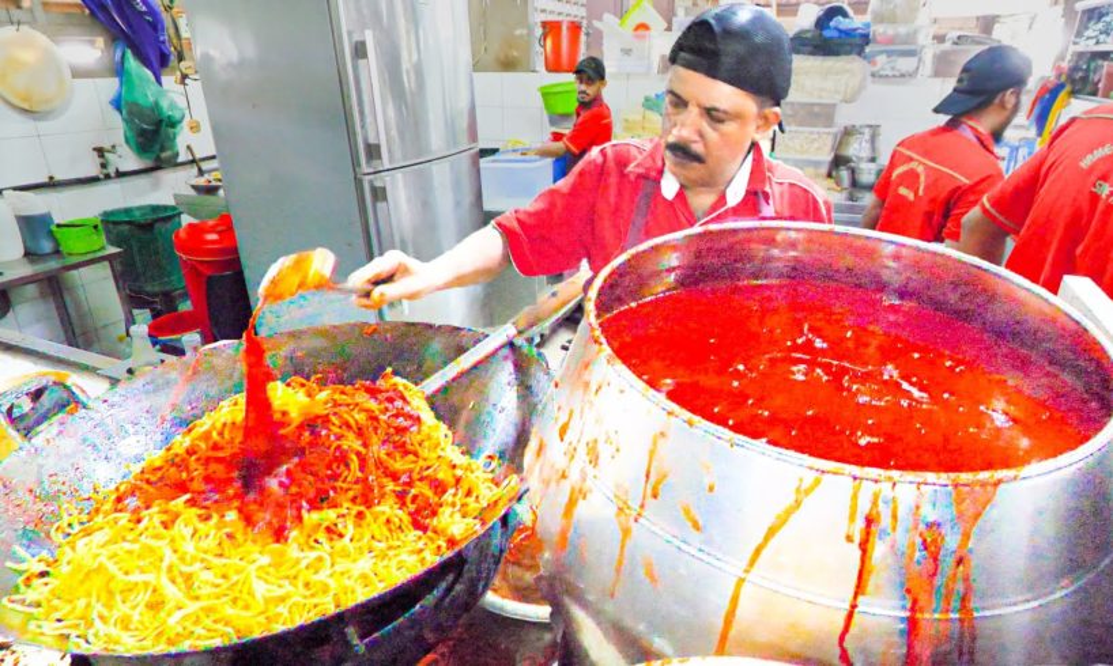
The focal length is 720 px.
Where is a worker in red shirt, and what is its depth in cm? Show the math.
Position in the image: (951, 152)
Endpoints: (897, 233), (1019, 52)
Span in pixels = sqrt((1019 - 897)^2 + (233 - 52)^2) = 218 px
Actual span: about 56.8 cm
Distance = focal length * actual span / span in pixels = 720 * 56.8 / 218 = 187.6 cm
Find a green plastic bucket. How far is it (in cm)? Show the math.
Position in the image: (146, 246)
Endpoints: (131, 207), (162, 292)
Span in pixels = sqrt((162 - 131)^2 + (292 - 207)^2) = 90 px
Actual span: about 36.1 cm
Distance = focal length * actual span / span in pixels = 720 * 36.1 / 90 = 288.8 cm
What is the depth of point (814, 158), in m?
2.831
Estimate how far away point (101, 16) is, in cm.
274.0
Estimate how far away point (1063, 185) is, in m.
1.257
